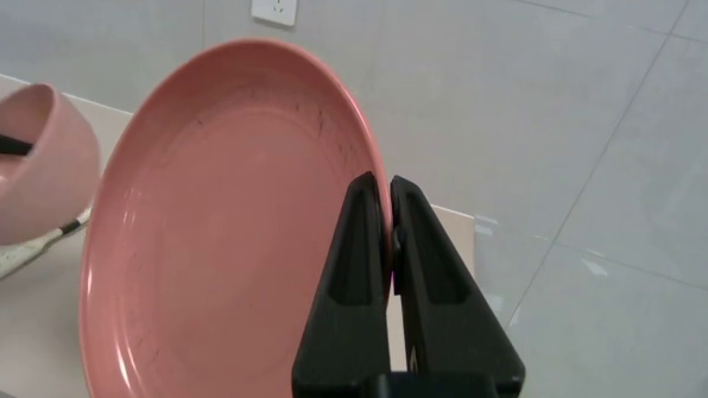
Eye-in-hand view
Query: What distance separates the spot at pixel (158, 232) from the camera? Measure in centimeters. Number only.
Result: 18.2
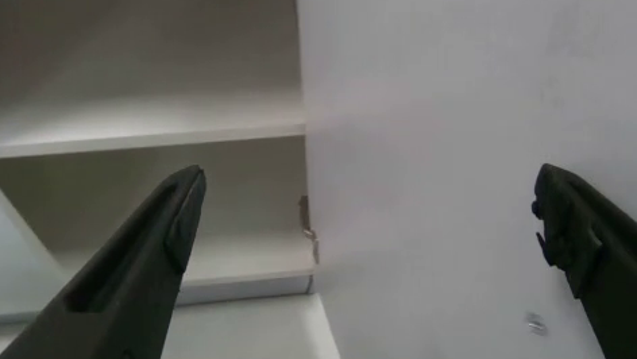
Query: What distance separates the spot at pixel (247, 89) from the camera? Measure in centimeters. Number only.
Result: 54.3
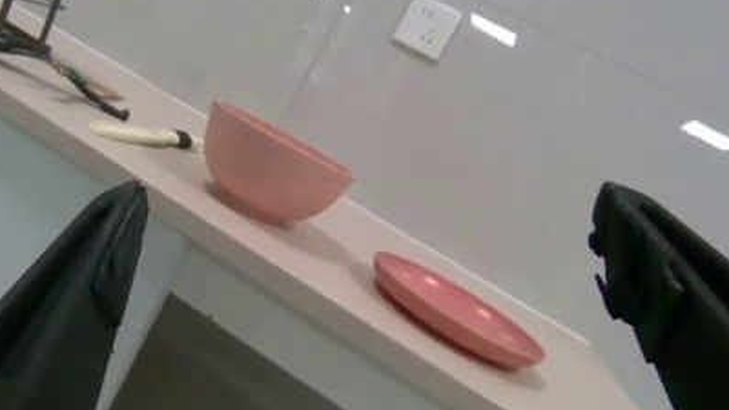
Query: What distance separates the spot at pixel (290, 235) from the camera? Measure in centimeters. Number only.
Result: 51.1
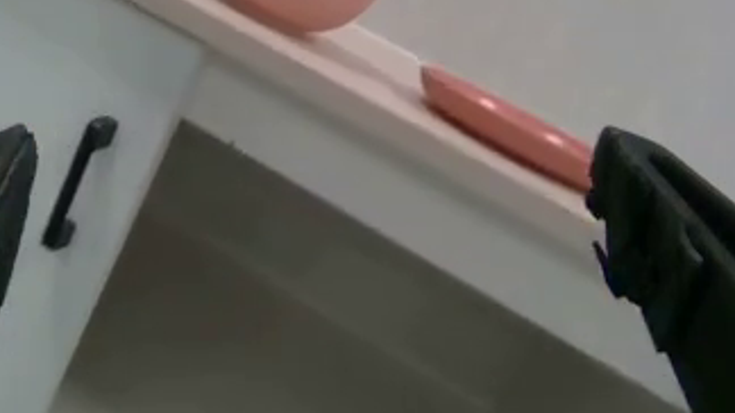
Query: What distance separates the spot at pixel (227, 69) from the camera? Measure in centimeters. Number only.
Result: 44.5
